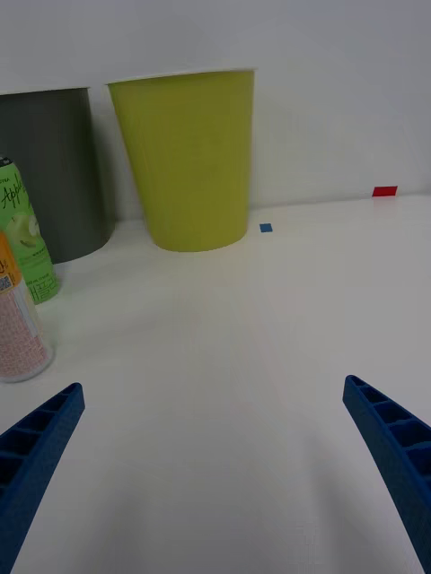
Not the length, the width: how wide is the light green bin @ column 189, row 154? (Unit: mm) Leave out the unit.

171

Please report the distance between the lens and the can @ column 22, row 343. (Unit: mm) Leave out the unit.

297

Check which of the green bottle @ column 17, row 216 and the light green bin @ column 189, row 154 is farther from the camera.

light green bin

